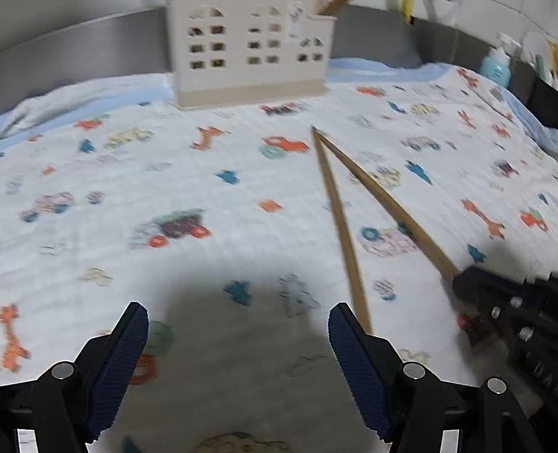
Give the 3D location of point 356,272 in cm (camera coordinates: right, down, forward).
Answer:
(4.9, 2.9, 19.2)

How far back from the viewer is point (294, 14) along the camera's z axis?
0.926 feet

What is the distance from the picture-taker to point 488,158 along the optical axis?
32.3cm

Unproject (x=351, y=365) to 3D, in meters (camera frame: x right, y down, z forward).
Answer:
(0.025, 0.044, 0.092)

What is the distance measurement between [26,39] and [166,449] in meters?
0.475

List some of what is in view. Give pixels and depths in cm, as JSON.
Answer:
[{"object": "loose chopstick", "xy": [340, 228], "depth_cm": 21.7}]

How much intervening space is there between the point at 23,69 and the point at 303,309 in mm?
430

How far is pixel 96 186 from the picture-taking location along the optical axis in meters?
0.225

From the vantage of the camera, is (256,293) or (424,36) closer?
(256,293)

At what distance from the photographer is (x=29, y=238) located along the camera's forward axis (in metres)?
0.180

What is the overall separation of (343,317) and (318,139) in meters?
0.222

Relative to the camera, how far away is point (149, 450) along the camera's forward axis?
0.352ft

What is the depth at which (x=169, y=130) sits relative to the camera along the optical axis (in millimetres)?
290

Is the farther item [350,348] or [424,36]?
[424,36]

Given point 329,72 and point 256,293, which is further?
point 329,72

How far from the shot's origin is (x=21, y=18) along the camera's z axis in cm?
23.0

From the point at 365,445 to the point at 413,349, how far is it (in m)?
0.062

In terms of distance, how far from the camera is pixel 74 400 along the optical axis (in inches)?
2.24
